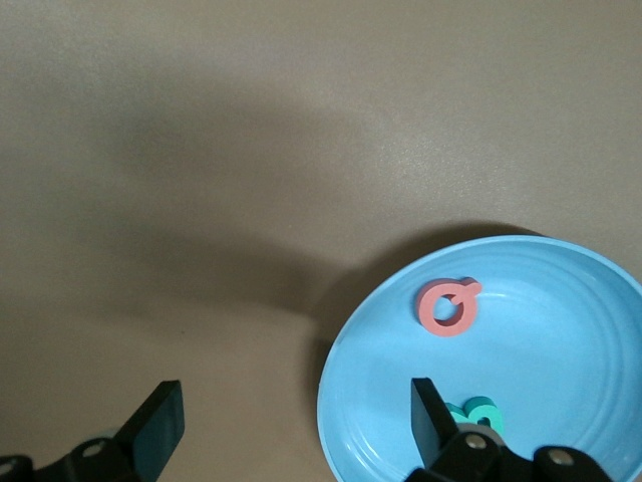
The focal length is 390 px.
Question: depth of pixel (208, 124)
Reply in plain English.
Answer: Looks like 0.20 metres.

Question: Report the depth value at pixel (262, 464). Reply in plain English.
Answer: Roughly 0.25 metres from the viewpoint.

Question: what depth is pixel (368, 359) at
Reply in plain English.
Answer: 0.22 metres, roughly.

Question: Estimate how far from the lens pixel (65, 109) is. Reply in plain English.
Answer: I'd estimate 0.20 metres.

